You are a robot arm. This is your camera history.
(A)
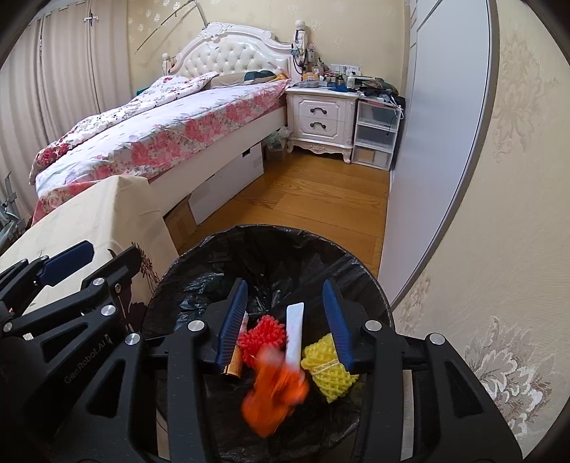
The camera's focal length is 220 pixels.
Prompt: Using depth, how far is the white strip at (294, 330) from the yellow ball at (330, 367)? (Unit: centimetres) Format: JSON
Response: {"answer_cm": 6.1}

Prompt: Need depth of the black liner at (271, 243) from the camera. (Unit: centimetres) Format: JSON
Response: {"answer_cm": 29.6}

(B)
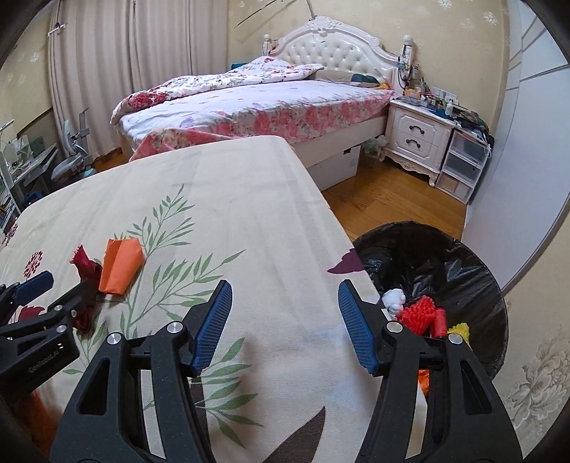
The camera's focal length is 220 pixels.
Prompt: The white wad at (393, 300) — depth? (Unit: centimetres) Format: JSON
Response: {"answer_cm": 27.2}

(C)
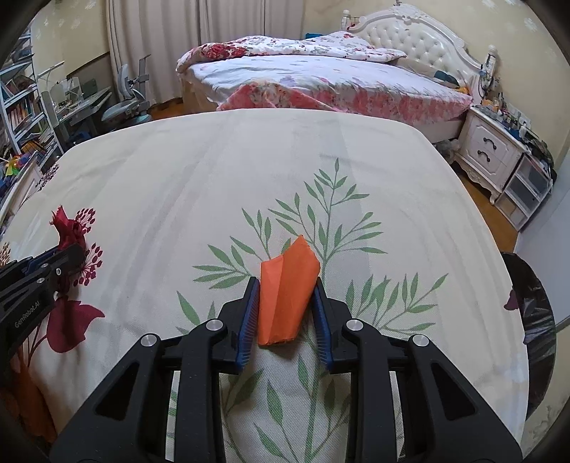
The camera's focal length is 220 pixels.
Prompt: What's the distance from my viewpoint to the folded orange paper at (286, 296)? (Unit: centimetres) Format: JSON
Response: {"answer_cm": 10.8}

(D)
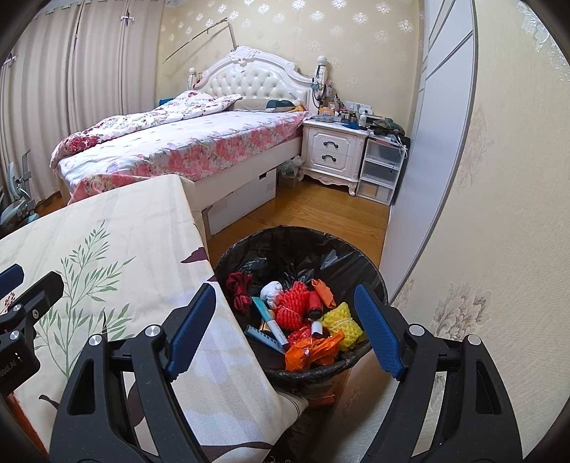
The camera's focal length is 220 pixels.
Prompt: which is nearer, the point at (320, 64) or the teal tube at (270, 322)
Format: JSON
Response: {"answer": "teal tube at (270, 322)"}

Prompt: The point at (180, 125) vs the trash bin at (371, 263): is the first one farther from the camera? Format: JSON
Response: {"answer": true}

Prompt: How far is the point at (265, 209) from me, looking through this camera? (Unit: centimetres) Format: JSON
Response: {"answer_cm": 154.6}

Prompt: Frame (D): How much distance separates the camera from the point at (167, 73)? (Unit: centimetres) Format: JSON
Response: {"answer_cm": 237.2}

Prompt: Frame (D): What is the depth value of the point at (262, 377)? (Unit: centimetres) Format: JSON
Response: {"answer_cm": 14.7}

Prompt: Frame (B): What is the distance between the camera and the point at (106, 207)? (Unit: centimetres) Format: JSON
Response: {"answer_cm": 24.1}

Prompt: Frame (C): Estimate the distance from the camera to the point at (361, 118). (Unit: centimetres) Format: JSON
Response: {"answer_cm": 29.6}

